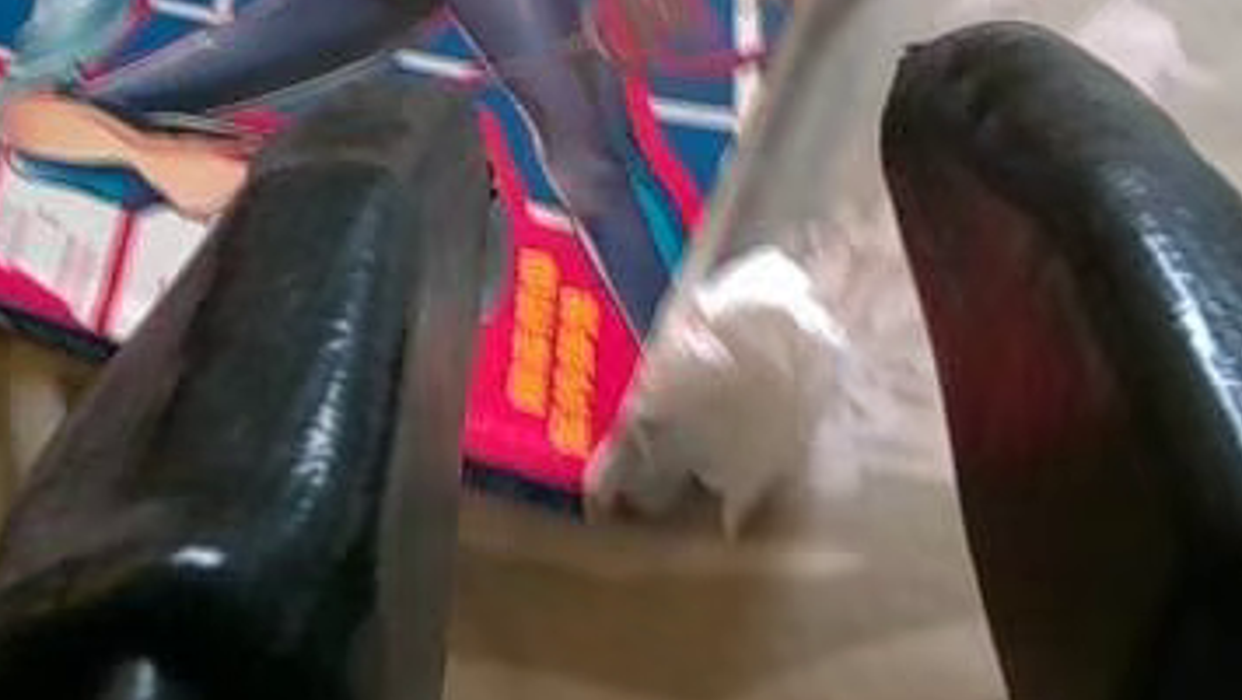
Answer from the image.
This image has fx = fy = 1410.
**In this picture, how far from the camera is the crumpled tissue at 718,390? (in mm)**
226 mm

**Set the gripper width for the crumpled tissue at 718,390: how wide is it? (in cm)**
3.1 cm

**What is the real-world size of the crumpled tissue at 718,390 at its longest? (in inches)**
1.8 in

